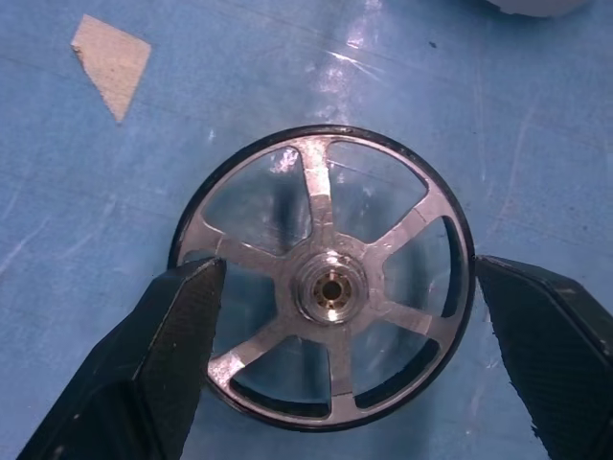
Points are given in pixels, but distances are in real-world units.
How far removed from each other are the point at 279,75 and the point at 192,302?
95 mm

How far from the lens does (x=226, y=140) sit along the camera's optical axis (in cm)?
13.3

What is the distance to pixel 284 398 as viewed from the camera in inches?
4.79

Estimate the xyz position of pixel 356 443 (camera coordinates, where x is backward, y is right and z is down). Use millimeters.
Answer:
(-124, 17, 70)

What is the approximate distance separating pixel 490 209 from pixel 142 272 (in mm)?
129

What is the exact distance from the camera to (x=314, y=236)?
96mm

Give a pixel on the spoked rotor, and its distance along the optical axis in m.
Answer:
(326,288), 0.095 m

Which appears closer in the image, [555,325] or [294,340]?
[555,325]

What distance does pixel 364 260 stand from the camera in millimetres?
96

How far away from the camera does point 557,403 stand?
0.070m

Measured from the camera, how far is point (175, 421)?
0.069 meters

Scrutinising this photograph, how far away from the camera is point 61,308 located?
4.86 inches

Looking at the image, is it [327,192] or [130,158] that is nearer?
[327,192]

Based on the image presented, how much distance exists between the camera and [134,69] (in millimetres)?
131

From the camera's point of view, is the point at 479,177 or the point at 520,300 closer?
the point at 520,300

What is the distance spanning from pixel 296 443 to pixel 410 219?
0.078m

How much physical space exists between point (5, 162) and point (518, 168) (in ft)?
0.608

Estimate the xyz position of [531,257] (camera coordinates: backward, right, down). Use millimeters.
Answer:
(-146, 88, 10)
